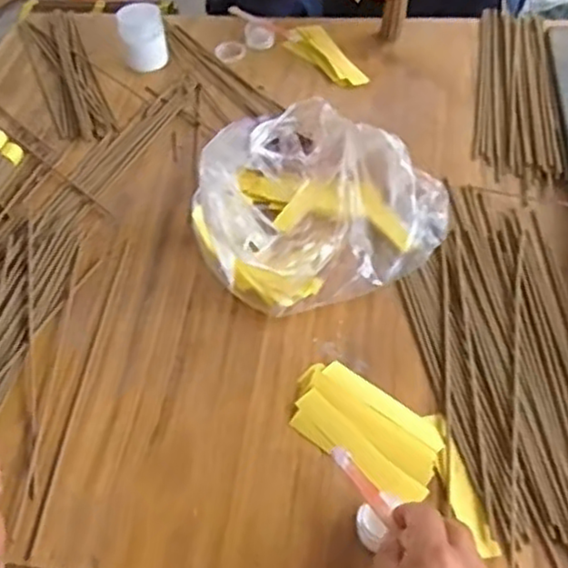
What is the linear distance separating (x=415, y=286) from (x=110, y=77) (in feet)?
1.61

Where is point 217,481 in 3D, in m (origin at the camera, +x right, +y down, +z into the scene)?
(-0.049, 0.146, 0.525)

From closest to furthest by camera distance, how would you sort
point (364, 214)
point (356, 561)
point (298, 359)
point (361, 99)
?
point (356, 561) → point (298, 359) → point (364, 214) → point (361, 99)

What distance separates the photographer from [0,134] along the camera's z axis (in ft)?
2.52

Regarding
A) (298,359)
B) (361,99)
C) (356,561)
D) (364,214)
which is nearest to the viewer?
(356,561)

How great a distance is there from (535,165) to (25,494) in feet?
1.85

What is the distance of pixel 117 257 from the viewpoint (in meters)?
0.68

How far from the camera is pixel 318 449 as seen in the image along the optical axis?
532 mm

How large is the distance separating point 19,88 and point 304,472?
0.62 metres

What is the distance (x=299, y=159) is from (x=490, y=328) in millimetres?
248

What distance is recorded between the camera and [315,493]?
511 millimetres

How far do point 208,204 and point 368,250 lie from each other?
14.6 centimetres

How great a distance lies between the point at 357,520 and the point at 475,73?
570 mm

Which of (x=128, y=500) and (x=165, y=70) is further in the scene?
(x=165, y=70)

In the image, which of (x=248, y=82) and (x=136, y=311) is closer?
(x=136, y=311)

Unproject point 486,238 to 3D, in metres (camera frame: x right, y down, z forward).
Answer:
(0.188, -0.042, 0.673)

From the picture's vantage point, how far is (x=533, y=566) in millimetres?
471

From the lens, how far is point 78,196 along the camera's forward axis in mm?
735

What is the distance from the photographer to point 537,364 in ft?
1.87

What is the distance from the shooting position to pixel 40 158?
2.539 feet

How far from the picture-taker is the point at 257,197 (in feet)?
2.38

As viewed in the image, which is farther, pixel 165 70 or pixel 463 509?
pixel 165 70

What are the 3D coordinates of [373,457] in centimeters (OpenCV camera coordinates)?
(6.5, 12.7, 52.2)
